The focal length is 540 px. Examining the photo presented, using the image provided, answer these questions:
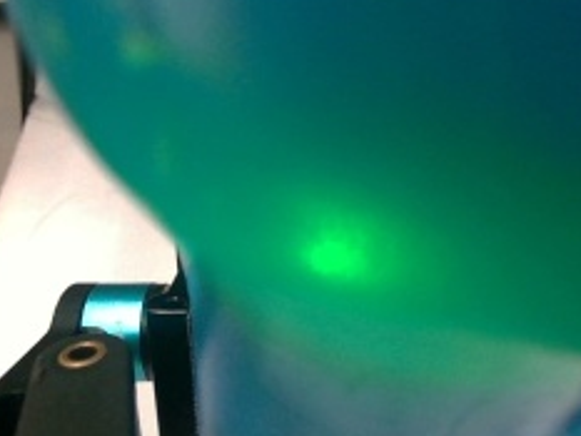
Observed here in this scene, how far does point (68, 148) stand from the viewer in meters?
0.33

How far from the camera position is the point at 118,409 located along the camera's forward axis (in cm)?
6.1

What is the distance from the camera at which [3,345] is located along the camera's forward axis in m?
0.23

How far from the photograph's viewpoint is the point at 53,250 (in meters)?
0.27

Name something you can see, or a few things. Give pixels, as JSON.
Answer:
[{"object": "bottle", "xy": [417, 173]}]

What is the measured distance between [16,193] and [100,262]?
0.08 m

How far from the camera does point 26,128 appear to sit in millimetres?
347

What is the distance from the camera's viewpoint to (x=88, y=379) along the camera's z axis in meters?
0.07

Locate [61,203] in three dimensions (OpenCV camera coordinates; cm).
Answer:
(-12.5, -0.8, 29.6)

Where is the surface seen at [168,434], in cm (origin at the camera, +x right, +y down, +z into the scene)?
(-2.1, 3.7, 9.1)

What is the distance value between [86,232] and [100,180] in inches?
1.65

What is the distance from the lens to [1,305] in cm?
24.6

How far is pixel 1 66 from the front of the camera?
5.810 feet
